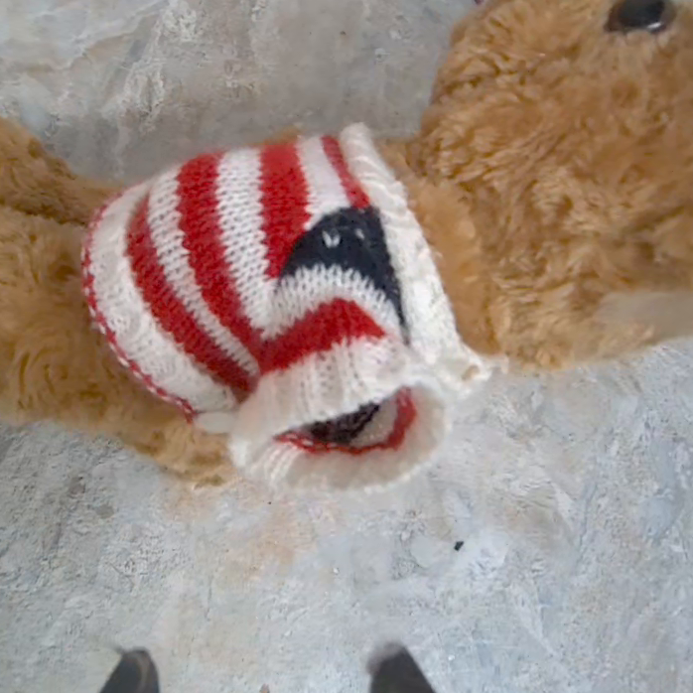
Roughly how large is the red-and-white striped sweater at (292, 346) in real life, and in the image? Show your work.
Real span ≈ 7.8 cm
Edges: (202, 156), (358, 484)
Span in pixels = √((358 − 202)² + (484 − 156)²) = 363 px
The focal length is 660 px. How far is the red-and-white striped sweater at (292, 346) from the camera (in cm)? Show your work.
Depth = focal length × real span ÷ span in pixels = 660 × 7.8 ÷ 363 = 14.2 cm
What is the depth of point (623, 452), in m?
0.307
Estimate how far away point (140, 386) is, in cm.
16.8
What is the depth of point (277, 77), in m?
0.327
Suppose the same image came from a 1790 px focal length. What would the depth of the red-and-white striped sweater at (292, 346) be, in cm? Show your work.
Depth = focal length × real span ÷ span in pixels = 1790 × 7.8 ÷ 363 = 38.5 cm
